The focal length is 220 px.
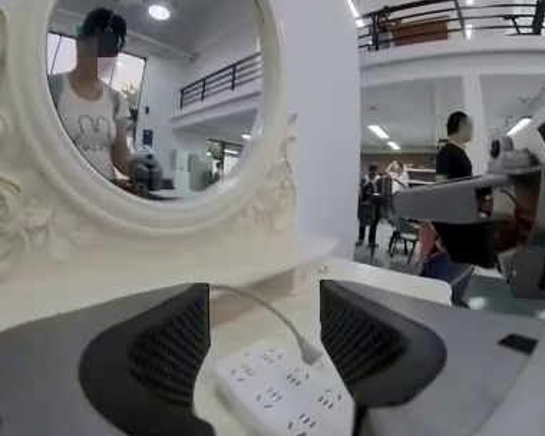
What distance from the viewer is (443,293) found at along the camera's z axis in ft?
1.47

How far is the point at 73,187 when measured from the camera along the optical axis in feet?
0.68

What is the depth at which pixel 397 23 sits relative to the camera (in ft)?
7.56

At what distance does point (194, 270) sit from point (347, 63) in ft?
3.58

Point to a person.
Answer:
(453, 154)

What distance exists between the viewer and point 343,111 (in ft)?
2.79

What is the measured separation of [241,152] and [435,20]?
387.6 centimetres

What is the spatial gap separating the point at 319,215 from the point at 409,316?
0.70 m

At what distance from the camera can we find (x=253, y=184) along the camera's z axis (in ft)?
1.49

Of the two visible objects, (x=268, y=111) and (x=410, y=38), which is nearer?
(x=268, y=111)

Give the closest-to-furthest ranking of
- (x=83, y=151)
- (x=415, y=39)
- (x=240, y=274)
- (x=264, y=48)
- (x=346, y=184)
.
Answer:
(x=83, y=151), (x=240, y=274), (x=264, y=48), (x=346, y=184), (x=415, y=39)

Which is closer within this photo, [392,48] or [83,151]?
[83,151]

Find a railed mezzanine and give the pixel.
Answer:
(522, 13)

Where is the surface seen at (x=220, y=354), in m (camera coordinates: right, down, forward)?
(-0.071, 0.198, 0.290)

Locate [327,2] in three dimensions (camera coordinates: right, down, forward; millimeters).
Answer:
(258, -926, 637)

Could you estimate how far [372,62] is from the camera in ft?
8.11

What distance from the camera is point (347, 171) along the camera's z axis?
963 millimetres

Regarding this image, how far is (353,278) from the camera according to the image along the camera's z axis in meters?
0.55

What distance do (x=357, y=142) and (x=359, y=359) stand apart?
1147 millimetres
